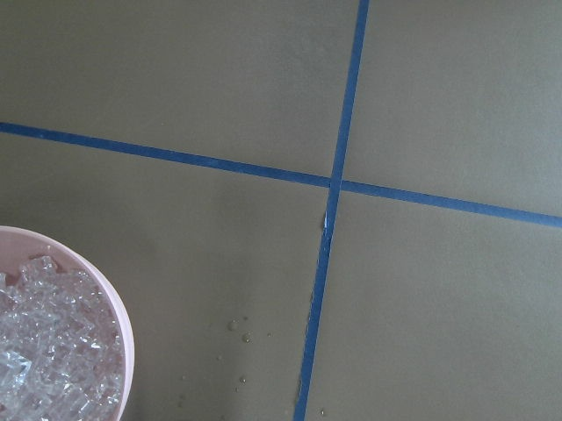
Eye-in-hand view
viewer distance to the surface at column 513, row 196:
40 cm
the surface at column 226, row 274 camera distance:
38 cm
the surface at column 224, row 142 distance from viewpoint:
40 cm
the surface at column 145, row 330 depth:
37 cm
